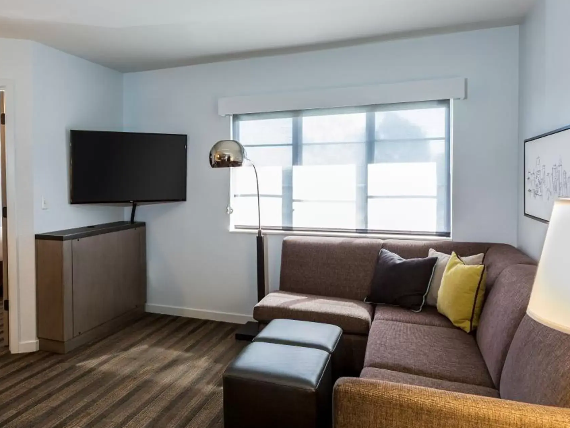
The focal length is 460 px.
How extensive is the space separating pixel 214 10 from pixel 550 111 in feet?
6.67

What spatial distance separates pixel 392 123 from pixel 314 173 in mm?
762

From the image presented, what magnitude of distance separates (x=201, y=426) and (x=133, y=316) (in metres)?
2.05

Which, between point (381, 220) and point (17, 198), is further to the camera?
point (381, 220)

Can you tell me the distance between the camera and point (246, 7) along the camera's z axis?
292 cm

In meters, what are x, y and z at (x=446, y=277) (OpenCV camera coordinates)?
(0.98, 0.39, 3.15)

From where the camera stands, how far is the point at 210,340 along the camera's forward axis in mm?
3884

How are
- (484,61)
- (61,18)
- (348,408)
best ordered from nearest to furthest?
1. (348,408)
2. (61,18)
3. (484,61)

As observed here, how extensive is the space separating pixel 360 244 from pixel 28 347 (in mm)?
2736

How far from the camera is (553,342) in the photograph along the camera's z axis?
174cm

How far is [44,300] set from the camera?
3.39 meters

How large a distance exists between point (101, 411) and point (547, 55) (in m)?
3.25

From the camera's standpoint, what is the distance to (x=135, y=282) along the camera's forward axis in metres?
4.33

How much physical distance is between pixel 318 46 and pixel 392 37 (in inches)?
22.5

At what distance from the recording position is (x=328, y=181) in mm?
4189

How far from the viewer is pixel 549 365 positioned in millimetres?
1693

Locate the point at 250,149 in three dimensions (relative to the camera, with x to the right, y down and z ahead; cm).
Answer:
(-35, -61, 437)

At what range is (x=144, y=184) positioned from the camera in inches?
163

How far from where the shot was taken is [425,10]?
126 inches

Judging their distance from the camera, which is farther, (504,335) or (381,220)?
(381,220)

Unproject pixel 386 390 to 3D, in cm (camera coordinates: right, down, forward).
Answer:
(30, 54, 152)

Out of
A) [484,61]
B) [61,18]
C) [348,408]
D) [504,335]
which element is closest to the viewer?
[348,408]
